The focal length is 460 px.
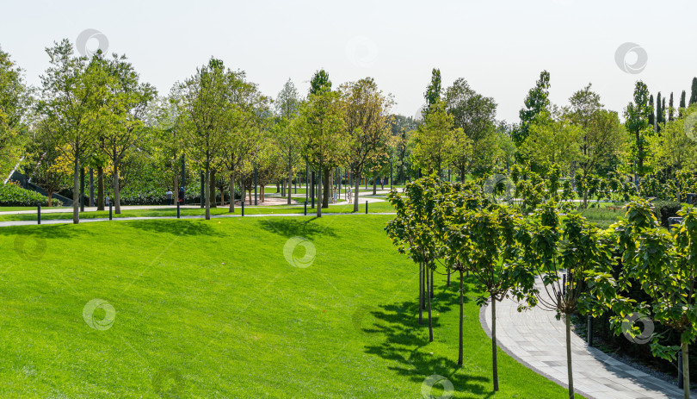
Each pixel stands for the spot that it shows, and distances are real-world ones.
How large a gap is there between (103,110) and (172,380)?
63.8ft

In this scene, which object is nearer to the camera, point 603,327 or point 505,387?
point 505,387

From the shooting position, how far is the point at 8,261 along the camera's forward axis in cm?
1659

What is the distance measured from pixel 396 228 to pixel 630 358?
9.34 m

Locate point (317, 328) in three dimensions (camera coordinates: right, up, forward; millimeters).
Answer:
(-1103, -4534, 16328)

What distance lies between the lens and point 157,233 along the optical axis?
25094 millimetres

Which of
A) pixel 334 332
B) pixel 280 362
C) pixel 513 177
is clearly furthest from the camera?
pixel 513 177

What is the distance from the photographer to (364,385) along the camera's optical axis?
12.0 m

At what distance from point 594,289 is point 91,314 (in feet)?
42.0

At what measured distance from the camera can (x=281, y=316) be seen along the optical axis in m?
16.9

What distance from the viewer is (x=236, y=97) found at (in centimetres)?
3650

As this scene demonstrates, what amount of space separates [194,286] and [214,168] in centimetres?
1495

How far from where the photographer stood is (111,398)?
879cm

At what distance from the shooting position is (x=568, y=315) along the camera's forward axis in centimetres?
1126

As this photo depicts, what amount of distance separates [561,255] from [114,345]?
10776 mm

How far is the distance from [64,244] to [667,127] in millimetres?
55729

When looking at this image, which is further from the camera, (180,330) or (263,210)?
(263,210)

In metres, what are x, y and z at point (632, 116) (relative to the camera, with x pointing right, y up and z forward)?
(27.14, 7.91, 44.50)

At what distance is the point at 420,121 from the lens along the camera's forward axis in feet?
190

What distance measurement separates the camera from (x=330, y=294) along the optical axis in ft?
68.0

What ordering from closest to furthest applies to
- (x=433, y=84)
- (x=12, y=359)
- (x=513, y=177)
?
(x=12, y=359), (x=513, y=177), (x=433, y=84)

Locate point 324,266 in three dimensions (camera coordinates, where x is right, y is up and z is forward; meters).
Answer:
(-1.26, -3.58, 24.81)

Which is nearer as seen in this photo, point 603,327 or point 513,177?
point 603,327
